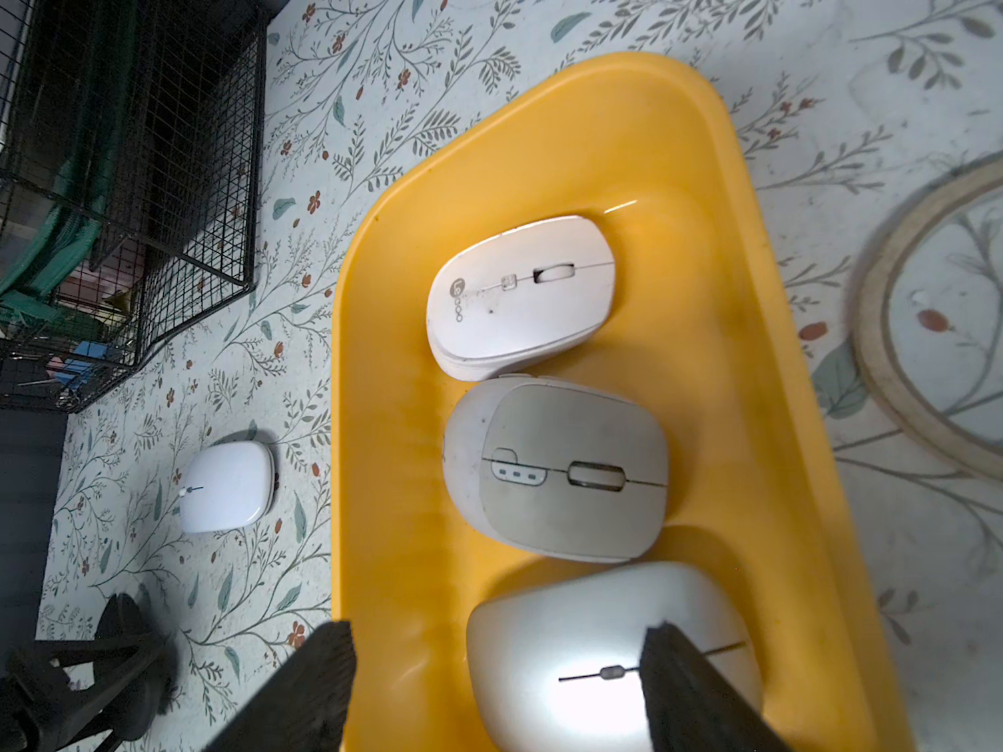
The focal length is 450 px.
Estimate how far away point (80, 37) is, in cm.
33.4
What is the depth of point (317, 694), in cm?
7.8
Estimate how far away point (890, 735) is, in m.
0.085
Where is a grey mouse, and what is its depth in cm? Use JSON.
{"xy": [553, 639], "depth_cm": 16.0}
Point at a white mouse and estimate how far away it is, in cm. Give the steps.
Pixel: (522, 292)
Edge pixels: (427, 334), (614, 258)
Size in the image = sqrt((614 - 427)^2 + (334 - 258)^2) = 202 px
Physical size ≈ 9.0 cm
Depth = focal length * physical size / size in the image = 450 * 9.0 / 202 = 20.0 cm
